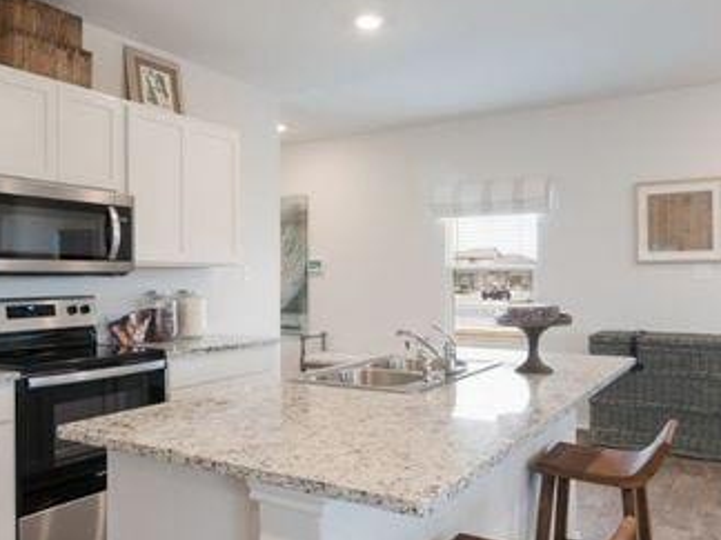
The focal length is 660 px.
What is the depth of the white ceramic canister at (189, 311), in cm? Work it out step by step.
Edge pixels: (190, 291), (191, 338)
Physical size: about 27.6 cm
Size in pixels = sqrt((191 - 190)^2 + (338 - 291)^2) = 47 px
Depth = focal length * physical size / size in pixels = 660 * 27.6 / 47 = 387.6 cm
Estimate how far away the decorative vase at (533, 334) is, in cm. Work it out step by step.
Edge pixels: (497, 322), (572, 322)
Physical size: about 27.9 cm
Size in pixels = 572 - 497 = 75 px
Depth = focal length * physical size / size in pixels = 660 * 27.9 / 75 = 245.5 cm
